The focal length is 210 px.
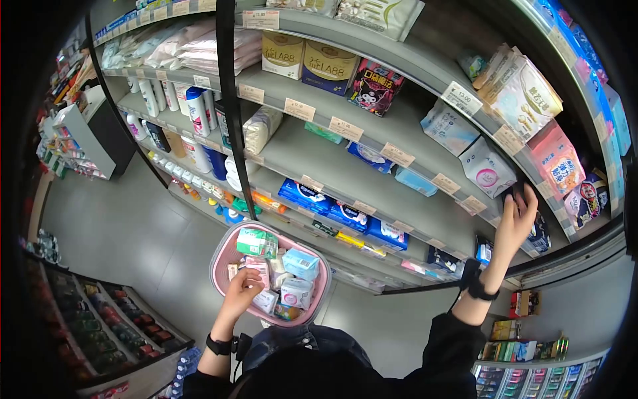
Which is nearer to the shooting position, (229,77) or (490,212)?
(229,77)

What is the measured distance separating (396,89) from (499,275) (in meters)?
0.374

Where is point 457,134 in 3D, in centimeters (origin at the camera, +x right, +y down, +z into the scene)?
(25.4, -15.0, 33.2)

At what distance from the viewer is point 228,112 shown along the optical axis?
1.100ft

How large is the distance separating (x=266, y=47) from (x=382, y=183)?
43.8 cm

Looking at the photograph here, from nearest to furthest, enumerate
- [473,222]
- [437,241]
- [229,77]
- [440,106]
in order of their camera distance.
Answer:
1. [229,77]
2. [440,106]
3. [437,241]
4. [473,222]

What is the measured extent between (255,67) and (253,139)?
16.9 cm

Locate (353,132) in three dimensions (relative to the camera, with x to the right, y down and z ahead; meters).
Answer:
(0.038, -0.124, 0.318)

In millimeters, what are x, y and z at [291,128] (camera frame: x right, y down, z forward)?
(-109, -229, 545)

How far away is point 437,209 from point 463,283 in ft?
0.870

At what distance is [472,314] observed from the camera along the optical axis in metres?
0.284

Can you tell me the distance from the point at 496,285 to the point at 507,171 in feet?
0.738

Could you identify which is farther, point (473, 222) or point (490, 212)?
point (473, 222)

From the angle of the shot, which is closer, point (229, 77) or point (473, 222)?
point (229, 77)

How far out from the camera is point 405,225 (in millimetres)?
504

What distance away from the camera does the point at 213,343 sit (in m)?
0.300

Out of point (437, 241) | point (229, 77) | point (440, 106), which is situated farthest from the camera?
point (437, 241)

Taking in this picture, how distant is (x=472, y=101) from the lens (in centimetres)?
18.6

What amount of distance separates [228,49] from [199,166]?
0.581 m

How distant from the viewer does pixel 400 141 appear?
33.7 cm

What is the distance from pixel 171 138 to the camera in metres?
0.600

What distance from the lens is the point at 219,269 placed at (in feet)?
2.087

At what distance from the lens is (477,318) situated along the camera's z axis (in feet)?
0.915
